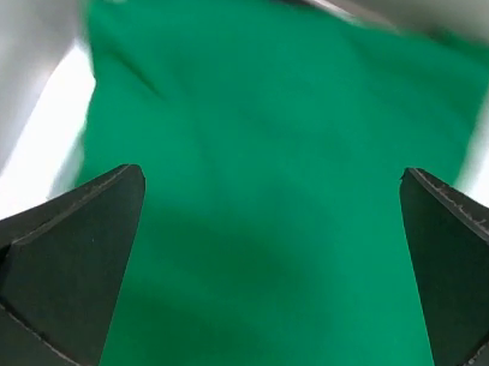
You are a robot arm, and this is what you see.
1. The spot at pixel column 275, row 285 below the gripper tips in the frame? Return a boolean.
True
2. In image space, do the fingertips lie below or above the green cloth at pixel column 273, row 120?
Below
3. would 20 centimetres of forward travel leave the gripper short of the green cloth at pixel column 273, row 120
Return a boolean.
False
